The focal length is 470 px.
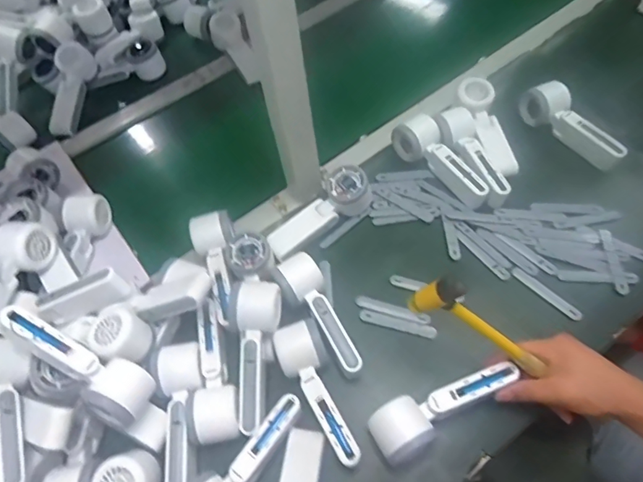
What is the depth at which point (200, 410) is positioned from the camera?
0.516 metres

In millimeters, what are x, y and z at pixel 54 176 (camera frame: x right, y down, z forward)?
(-411, -99, 717)

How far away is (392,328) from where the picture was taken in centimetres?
58.8

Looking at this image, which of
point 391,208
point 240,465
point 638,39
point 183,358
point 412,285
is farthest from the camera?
point 638,39

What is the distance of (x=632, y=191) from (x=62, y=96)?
92.8cm

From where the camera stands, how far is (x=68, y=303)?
1.812ft

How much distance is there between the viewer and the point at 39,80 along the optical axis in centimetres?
83.5

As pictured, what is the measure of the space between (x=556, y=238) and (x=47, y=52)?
89.6 centimetres

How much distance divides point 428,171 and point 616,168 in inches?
10.21

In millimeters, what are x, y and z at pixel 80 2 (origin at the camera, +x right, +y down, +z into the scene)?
(-434, -428, 838)

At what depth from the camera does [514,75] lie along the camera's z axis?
0.856 m

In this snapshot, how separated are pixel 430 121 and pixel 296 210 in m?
0.239

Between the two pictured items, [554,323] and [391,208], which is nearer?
[554,323]

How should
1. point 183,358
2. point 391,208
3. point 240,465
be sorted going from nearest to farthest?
point 240,465, point 183,358, point 391,208

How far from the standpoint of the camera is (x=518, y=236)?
0.647 m

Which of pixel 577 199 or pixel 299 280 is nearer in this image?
pixel 299 280

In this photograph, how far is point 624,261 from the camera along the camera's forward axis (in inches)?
24.40

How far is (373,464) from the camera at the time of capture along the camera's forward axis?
1.676 feet

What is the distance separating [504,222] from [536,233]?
0.142 feet

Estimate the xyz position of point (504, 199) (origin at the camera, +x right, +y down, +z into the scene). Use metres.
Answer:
(0.253, -0.058, 0.657)

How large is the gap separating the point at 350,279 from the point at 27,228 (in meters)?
0.399

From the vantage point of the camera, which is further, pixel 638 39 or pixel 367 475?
pixel 638 39

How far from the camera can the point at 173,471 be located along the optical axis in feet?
1.603
